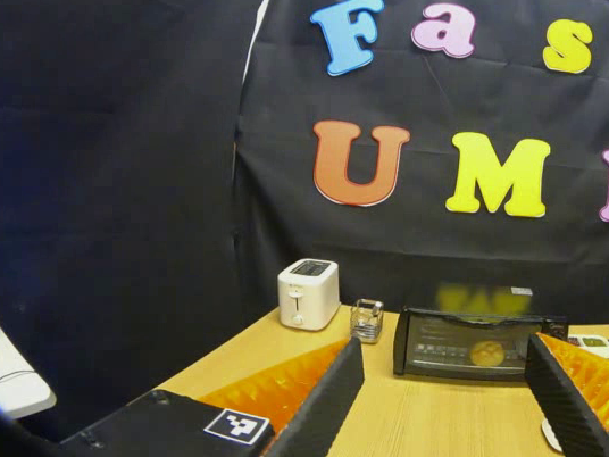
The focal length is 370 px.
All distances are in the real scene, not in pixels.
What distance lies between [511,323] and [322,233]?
27.08 inches

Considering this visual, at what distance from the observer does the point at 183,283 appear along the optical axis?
106.9 centimetres

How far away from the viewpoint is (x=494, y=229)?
38.61 inches

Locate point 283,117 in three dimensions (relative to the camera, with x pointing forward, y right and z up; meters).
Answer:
(1.145, -0.087, 0.397)

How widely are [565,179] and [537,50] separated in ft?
1.663

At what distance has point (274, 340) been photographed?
81.7 centimetres

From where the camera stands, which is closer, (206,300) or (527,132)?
(527,132)

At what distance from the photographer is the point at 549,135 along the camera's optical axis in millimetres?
892

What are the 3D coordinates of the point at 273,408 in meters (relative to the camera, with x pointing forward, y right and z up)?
(0.102, -0.016, -0.063)

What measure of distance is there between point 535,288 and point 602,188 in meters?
0.430

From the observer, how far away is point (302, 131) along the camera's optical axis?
45.12 inches

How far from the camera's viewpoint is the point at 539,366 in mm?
111

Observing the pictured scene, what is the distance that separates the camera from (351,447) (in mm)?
464

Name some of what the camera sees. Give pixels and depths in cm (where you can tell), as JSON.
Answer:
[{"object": "small glass", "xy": [367, 320]}, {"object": "oven", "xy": [469, 342], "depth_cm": 59.8}]

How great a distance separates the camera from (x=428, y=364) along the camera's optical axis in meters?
0.635

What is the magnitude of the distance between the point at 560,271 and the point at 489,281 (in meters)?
0.234
